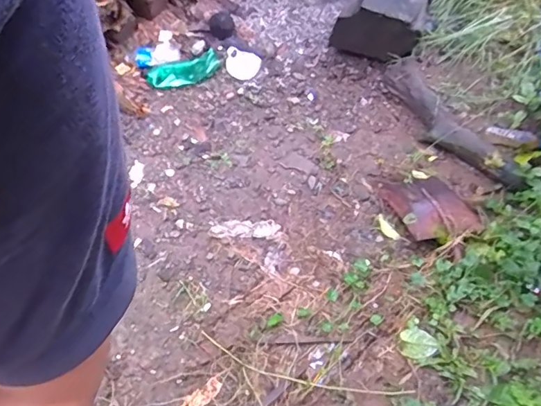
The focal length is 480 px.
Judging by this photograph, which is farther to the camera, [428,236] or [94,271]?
[428,236]

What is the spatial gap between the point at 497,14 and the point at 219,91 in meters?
1.07

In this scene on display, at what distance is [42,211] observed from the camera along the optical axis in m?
0.17

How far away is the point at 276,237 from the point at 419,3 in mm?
1079

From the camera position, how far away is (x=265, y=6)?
2.17m

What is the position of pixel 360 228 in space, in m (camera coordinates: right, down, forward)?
(0.263, 0.076, 1.427)

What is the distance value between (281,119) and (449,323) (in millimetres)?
879

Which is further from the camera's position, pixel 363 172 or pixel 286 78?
pixel 286 78

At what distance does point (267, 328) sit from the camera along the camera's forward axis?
1.25m

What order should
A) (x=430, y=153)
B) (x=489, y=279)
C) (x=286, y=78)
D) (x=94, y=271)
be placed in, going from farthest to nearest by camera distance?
(x=286, y=78) → (x=430, y=153) → (x=489, y=279) → (x=94, y=271)

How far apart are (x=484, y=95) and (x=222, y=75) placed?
0.94m

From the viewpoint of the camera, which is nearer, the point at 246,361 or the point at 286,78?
the point at 246,361

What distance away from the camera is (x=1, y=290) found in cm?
18.3

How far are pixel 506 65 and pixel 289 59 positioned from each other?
2.584 ft

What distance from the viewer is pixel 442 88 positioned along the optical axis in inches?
69.46

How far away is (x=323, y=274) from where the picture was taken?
1345mm

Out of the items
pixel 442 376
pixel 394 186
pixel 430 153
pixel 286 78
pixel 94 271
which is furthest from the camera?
pixel 286 78

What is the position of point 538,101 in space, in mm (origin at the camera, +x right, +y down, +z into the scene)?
(775, -294, 1445)

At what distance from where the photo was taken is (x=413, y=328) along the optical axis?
124.6 centimetres

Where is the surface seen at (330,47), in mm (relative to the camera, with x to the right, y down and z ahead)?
(239, -628, 1956)

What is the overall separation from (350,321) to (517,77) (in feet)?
3.33

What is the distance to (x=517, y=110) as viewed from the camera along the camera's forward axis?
154.7 centimetres

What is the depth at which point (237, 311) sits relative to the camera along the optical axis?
128.2 cm
